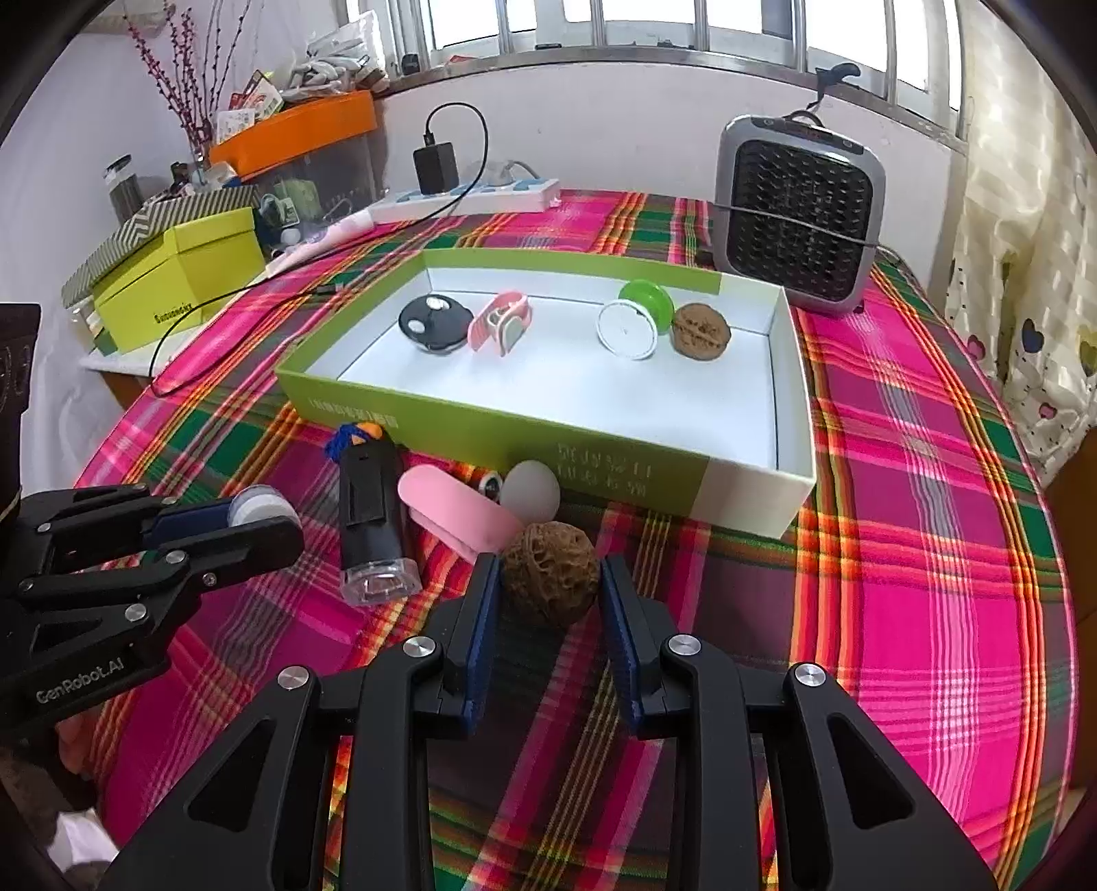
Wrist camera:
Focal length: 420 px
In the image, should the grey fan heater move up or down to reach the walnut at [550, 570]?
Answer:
Down.
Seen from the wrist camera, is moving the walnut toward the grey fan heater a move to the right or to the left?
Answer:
Right.
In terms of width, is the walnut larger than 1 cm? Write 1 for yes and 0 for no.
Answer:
1
